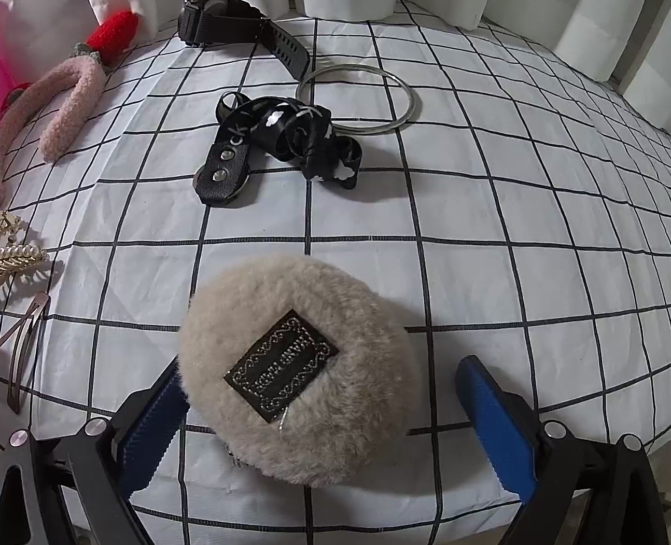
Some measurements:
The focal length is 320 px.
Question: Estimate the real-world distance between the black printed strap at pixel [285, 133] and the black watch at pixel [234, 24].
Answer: 14.4 cm.

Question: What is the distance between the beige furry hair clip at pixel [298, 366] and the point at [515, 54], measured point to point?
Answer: 34.0 cm.

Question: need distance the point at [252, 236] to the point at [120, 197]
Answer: 8.3 cm.

